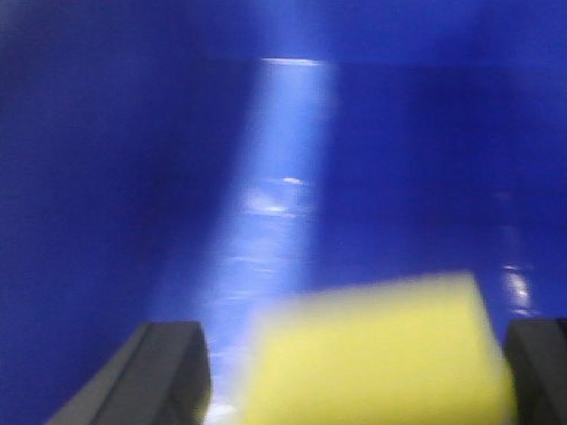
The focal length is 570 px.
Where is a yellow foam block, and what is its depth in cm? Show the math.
Location: (378, 394)
Edge pixels: (246, 387), (511, 387)
Span in pixels = 511 - 246 = 265 px
Actual span ≈ 4.9 cm
Depth = focal length * actual span / span in pixels = 570 * 4.9 / 265 = 10.5 cm
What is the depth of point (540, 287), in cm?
34.8
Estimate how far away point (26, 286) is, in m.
0.248
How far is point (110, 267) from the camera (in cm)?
32.1
